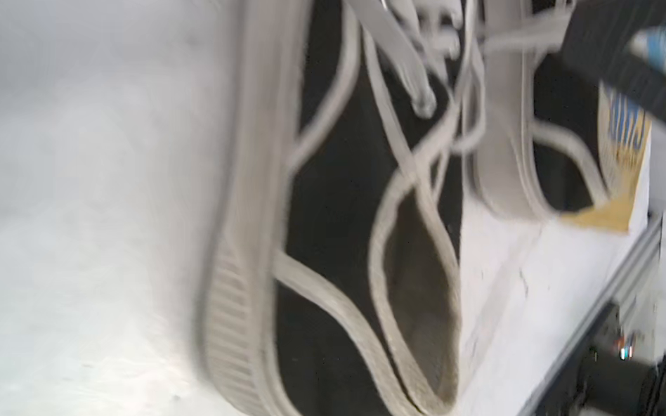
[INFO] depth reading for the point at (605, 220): 43.8 centimeters.
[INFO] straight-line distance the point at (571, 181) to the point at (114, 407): 24.6 centimeters.
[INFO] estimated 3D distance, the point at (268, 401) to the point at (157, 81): 10.7 centimeters.
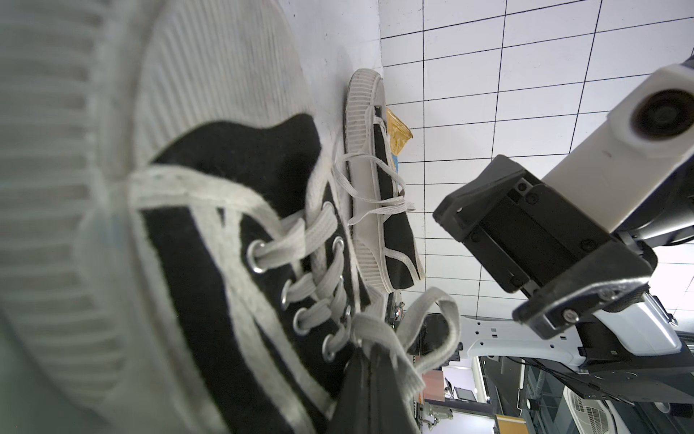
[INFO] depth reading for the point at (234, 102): 6.1 centimeters.
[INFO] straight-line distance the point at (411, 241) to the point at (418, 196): 43.7 centimeters.
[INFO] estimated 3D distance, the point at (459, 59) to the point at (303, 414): 63.6 centimeters.
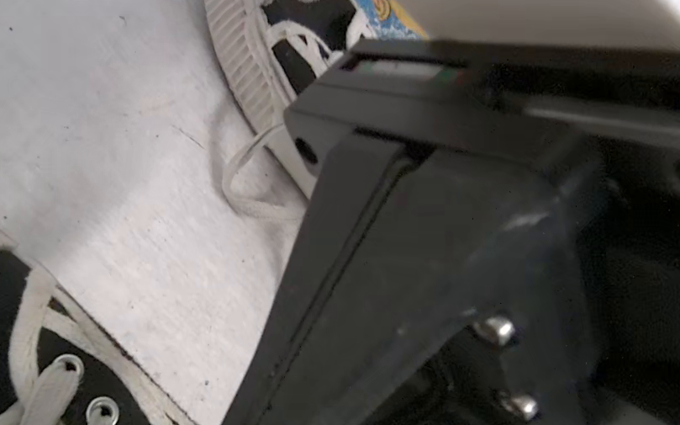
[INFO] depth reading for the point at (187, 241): 23.0 centimeters.
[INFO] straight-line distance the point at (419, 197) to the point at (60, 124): 16.7 centimeters.
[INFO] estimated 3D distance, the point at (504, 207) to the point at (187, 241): 17.0 centimeters.
